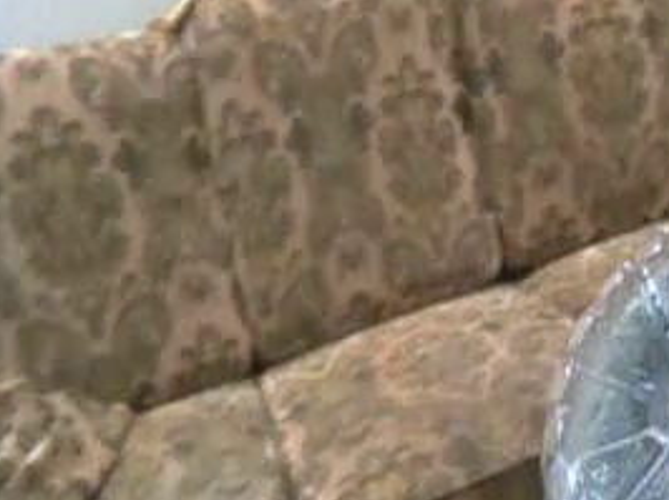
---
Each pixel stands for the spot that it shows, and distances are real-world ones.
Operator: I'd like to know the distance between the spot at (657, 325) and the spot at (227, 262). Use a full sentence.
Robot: Measured in 3D, the distance from the spot at (657, 325) to the spot at (227, 262) is 1.48 metres.
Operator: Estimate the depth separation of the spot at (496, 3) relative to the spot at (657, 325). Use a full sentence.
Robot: Behind the spot at (657, 325), at a greater camera distance, sits the spot at (496, 3), by 1.54 metres.
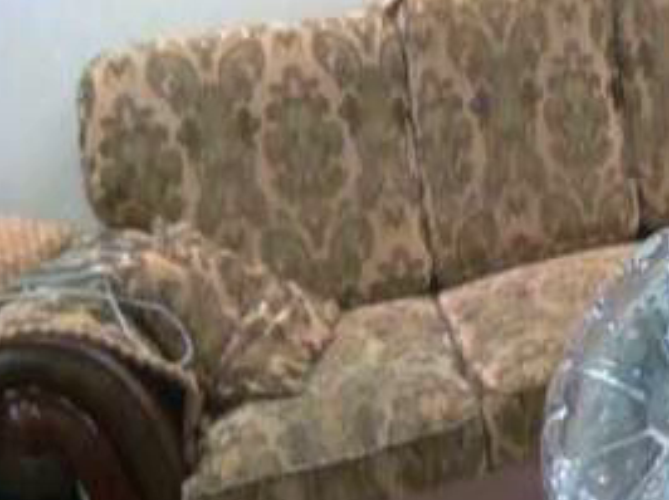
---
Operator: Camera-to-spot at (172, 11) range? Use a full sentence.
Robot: The distance between the lens and the spot at (172, 11) is 2.24 metres.
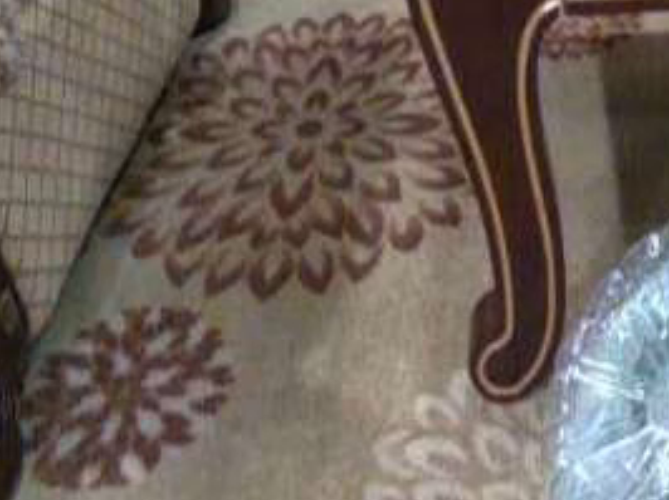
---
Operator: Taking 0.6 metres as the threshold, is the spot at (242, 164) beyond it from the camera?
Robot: yes
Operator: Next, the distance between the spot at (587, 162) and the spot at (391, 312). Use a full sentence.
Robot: From the spot at (587, 162) to the spot at (391, 312) it is 0.32 metres.
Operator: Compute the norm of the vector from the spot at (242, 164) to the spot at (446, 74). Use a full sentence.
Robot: The actual distance between the spot at (242, 164) and the spot at (446, 74) is close to 0.54 metres.
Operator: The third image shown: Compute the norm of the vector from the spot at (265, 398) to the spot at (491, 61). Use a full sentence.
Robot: The 3D distance between the spot at (265, 398) and the spot at (491, 61) comes to 0.37 metres.
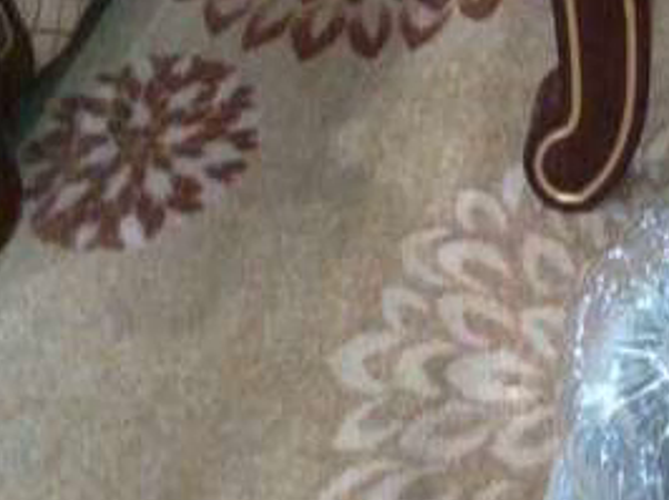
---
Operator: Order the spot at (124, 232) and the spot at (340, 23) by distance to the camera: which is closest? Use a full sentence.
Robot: Between the spot at (124, 232) and the spot at (340, 23), the lens is nearest to the spot at (124, 232).
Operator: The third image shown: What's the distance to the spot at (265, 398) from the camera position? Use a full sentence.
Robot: The photo places the spot at (265, 398) at a depth of 0.88 metres.
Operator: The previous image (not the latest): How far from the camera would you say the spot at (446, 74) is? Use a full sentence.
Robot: The distance from the camera to the spot at (446, 74) is 0.67 metres.
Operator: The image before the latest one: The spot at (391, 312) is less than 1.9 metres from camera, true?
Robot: yes
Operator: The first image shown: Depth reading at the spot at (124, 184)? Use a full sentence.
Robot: The camera sees the spot at (124, 184) at a depth of 1.62 metres.
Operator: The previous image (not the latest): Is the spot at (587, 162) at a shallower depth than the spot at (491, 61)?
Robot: no
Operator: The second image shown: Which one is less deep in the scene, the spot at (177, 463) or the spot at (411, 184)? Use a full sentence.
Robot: Looking at the spot at (177, 463) and the spot at (411, 184), what sits nearer the lens is the spot at (177, 463).
